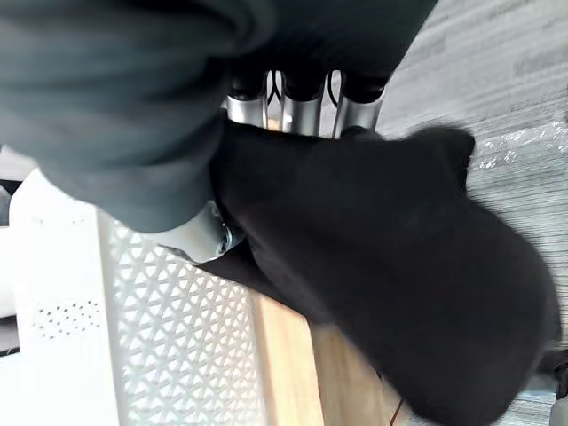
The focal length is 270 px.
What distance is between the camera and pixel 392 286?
0.217 ft

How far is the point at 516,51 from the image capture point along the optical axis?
0.480 metres

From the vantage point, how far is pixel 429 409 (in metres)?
0.066

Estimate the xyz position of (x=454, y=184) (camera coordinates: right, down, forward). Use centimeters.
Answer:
(4.6, -1.0, 6.9)

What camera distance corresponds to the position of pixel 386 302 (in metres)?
0.066

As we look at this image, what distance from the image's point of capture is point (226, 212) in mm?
80

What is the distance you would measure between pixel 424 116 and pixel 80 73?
2.198ft

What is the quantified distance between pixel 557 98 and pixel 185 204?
68.0 centimetres

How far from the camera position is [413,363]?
65 mm

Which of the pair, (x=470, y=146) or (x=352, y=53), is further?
(x=470, y=146)

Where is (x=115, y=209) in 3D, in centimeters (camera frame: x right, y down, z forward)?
(-3.8, -0.3, 6.4)

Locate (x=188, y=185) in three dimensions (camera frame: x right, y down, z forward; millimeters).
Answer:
(-21, -9, 64)

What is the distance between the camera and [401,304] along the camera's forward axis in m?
0.066

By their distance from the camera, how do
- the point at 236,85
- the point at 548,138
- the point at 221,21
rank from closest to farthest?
the point at 221,21 < the point at 236,85 < the point at 548,138

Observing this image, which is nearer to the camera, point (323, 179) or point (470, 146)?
point (323, 179)

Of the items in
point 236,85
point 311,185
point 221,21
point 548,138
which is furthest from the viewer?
point 548,138

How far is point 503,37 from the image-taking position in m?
0.488

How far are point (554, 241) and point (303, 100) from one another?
620 mm

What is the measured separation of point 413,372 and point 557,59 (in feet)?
2.229

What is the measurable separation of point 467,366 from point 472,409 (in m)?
0.011

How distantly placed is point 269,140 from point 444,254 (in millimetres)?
52

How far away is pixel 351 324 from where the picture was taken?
67 mm
